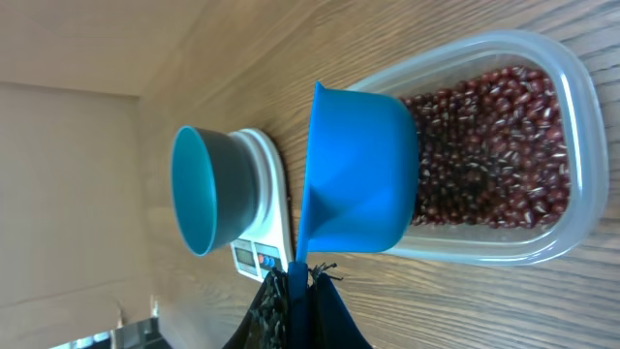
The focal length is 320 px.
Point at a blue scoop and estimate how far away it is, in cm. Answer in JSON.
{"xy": [360, 188], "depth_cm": 11.7}
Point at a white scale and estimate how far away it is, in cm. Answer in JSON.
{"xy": [262, 247], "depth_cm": 43.4}
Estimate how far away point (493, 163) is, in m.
0.186
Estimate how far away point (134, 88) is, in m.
0.967
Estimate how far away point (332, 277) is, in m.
0.351
